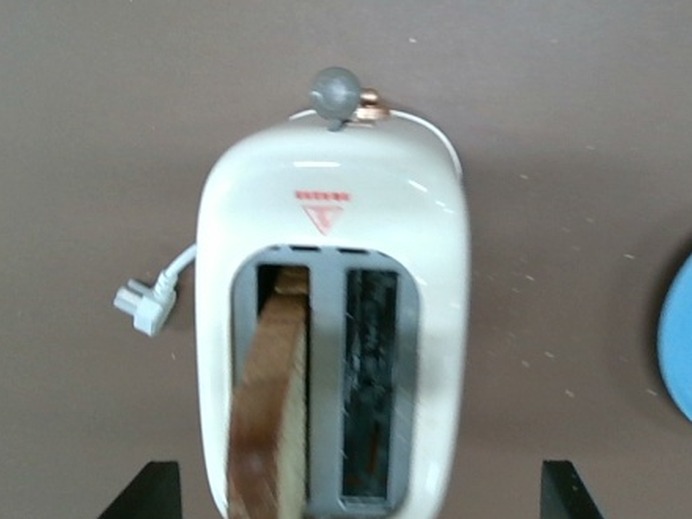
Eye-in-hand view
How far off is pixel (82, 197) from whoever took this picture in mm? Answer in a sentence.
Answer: The z-distance from the camera to pixel (82, 197) is 456 mm.
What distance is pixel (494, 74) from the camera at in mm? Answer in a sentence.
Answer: The estimated depth of pixel (494, 74) from the camera is 398 mm.
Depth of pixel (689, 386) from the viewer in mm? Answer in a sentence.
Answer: The distance from the camera to pixel (689, 386) is 429 mm.
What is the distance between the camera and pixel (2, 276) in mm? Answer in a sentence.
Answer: Pixel (2, 276) is at a depth of 481 mm.
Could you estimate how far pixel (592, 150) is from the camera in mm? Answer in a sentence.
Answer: Looking through the camera, pixel (592, 150) is about 404 mm away.
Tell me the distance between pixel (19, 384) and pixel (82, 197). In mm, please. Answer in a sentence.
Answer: distance from pixel (19, 384) to pixel (82, 197) is roughly 166 mm
